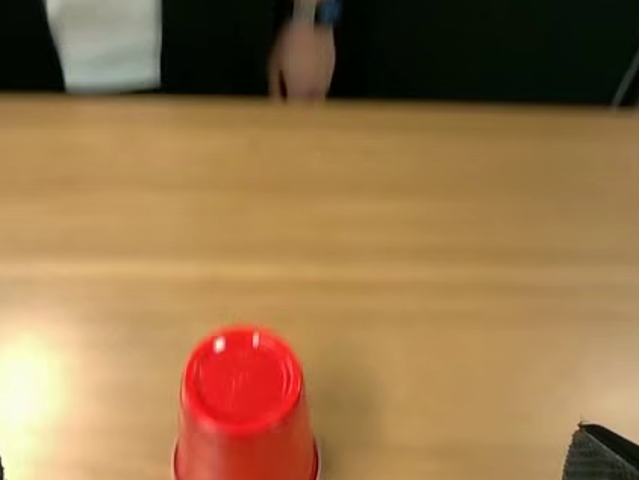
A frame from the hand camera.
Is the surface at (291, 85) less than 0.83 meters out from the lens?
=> yes
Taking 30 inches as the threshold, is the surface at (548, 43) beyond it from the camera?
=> yes
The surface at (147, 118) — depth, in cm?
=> about 61.1 centimeters
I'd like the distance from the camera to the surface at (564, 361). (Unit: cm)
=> about 45.6 centimeters
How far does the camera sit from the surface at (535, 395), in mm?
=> about 434 millimeters
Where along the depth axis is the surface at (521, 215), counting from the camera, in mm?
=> about 554 millimeters
